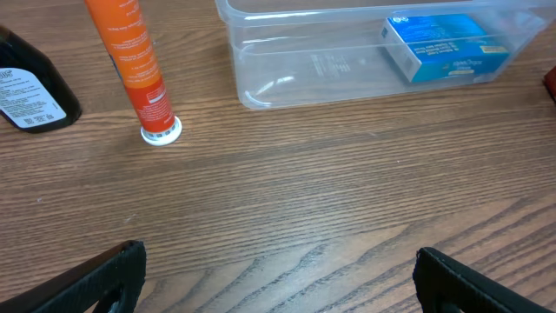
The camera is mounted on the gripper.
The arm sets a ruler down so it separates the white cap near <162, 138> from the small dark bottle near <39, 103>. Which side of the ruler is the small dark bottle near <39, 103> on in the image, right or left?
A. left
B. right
A
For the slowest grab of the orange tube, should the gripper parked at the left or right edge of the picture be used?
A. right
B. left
A
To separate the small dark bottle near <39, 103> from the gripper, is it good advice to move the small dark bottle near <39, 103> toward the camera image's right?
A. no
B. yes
A
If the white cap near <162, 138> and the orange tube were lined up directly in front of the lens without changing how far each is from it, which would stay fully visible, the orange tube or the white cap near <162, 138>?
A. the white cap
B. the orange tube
B
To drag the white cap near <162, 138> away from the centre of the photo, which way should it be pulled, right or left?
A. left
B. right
A
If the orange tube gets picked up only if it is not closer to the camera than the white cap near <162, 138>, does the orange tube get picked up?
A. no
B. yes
A
